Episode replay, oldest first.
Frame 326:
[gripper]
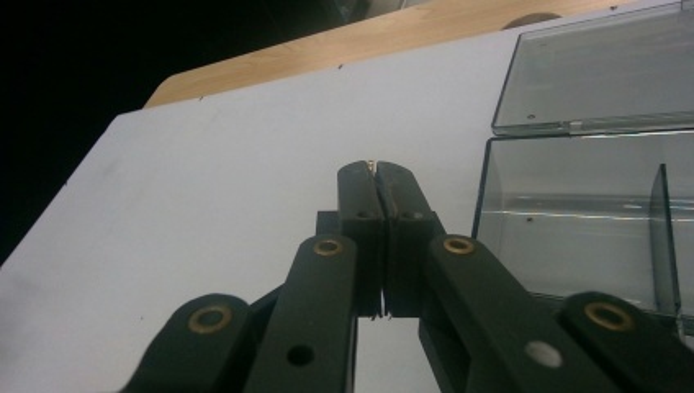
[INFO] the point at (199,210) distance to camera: 11.9 inches
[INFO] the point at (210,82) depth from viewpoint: 19.0 inches
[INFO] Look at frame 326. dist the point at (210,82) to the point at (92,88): 23.3 inches
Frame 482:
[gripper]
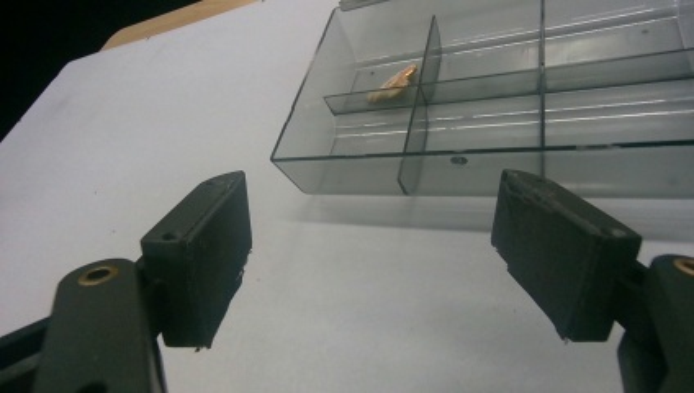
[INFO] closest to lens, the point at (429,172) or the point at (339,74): the point at (429,172)
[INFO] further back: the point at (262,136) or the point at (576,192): the point at (262,136)
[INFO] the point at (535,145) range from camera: 6.8 inches
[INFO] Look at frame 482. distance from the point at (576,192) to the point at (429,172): 2.4 inches
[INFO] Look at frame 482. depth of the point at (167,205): 10.5 inches
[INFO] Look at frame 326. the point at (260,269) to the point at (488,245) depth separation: 3.1 inches
